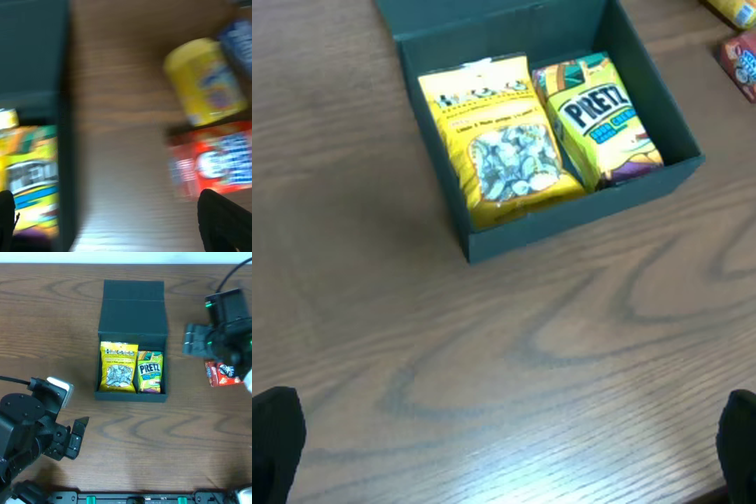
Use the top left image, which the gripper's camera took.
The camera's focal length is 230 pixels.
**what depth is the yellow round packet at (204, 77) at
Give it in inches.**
9.8 inches.

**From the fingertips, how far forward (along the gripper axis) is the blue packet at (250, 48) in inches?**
8.6 inches.

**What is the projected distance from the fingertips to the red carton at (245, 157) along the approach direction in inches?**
5.5 inches.

